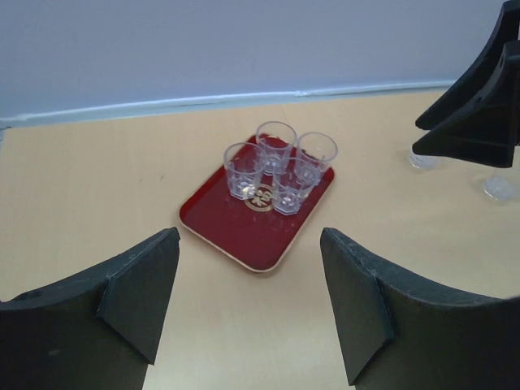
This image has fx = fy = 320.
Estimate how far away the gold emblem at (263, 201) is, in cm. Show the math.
Actual size ≈ 3.6 cm
Edge pixels: (256, 193), (271, 209)
Size in pixels = √((271 − 256)² + (209 − 193)²) = 22 px
Depth = focal length × actual size ÷ size in pixels = 320 × 3.6 ÷ 22 = 52.4 cm
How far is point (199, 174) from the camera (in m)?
0.526
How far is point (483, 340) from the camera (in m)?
0.047
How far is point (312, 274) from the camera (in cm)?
44.2
